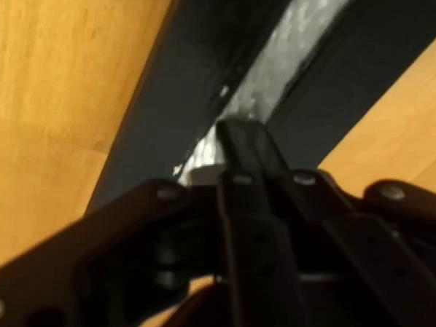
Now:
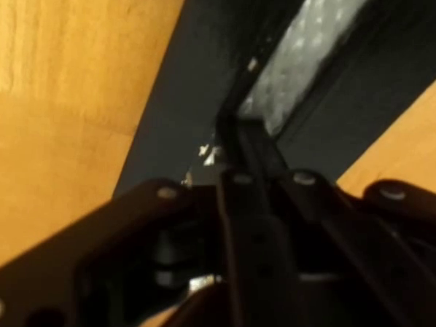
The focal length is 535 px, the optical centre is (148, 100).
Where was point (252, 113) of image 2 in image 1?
moved
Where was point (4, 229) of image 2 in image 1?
out of view
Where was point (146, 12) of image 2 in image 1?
[109, 36]
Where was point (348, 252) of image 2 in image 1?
on the gripper
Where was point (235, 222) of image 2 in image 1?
on the gripper
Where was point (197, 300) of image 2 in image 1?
on the gripper
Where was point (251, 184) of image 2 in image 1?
on the gripper
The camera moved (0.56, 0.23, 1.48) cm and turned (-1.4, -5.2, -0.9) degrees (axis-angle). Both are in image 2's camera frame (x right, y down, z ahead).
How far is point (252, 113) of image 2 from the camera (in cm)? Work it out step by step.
Same point in image 1: it moved, so can't triangulate
Estimated depth: about 16.2 cm
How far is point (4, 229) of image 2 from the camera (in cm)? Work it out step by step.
Same point in image 1: out of view, so can't triangulate
Estimated depth: about 38.1 cm
